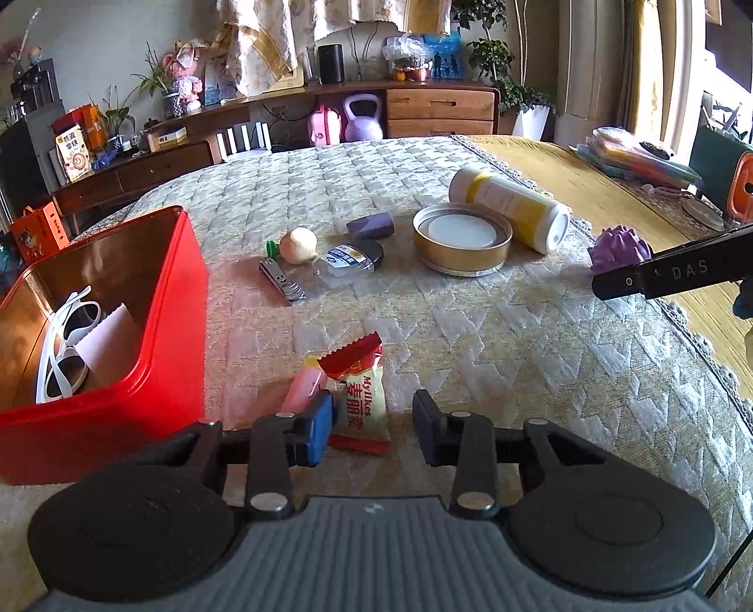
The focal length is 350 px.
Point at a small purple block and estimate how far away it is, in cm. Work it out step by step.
Pixel: (377, 226)
Endpoints: (349, 234), (393, 222)
Apparent span = √((393 - 349)² + (234 - 222)²) = 46 px
Physical span ≈ 3.8 cm
Depth = focal length × physical span / apparent span = 350 × 3.8 / 46 = 28.9 cm
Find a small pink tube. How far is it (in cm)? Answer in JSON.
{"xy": [309, 379], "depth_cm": 15.9}
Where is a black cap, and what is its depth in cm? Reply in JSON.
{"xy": [372, 249], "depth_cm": 25.8}
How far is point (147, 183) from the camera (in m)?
1.469
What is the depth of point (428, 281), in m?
0.244
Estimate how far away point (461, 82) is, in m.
1.407
